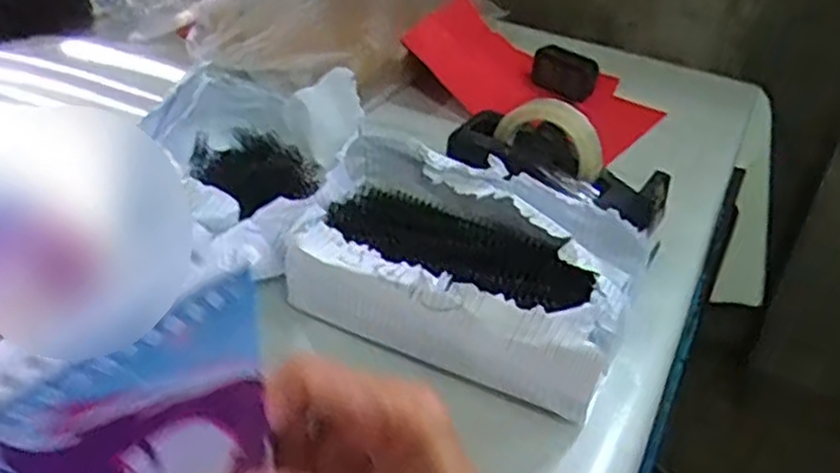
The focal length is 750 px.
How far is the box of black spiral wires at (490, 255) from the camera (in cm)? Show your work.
Edge pixels: (296, 223), (615, 352)
Actual size ≈ 26.6 cm
Apparent size = √((615 − 296)² + (352 − 223)²) = 344 px
Depth = focal length × actual size ÷ apparent size = 750 × 26.6 ÷ 344 = 58.0 cm
